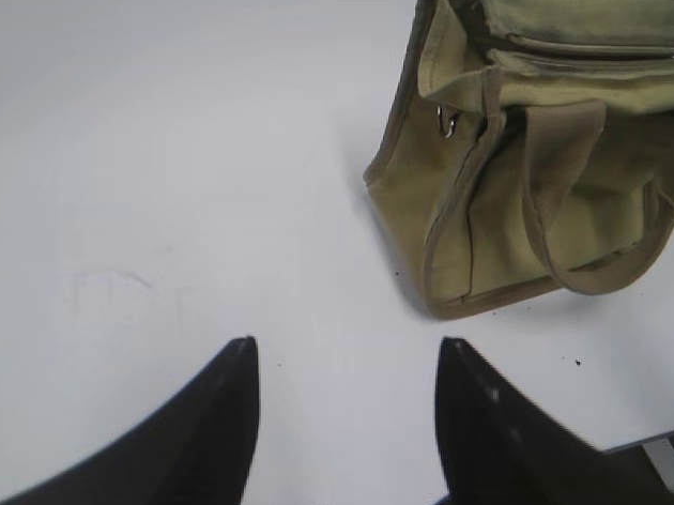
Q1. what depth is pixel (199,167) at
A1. The depth is 0.507 m.

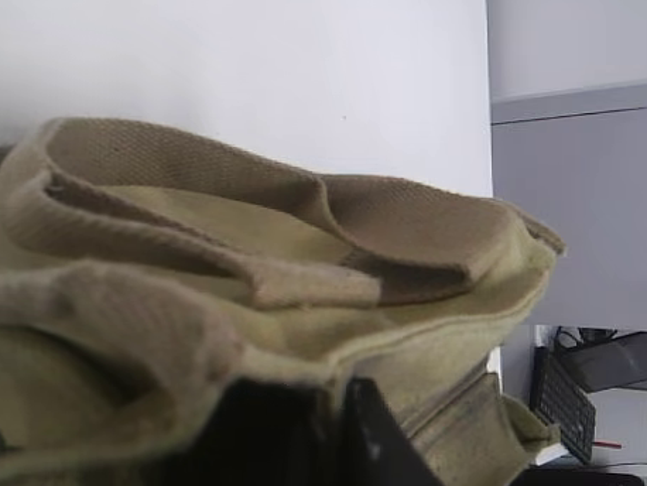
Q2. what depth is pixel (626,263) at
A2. The depth is 1.020 m.

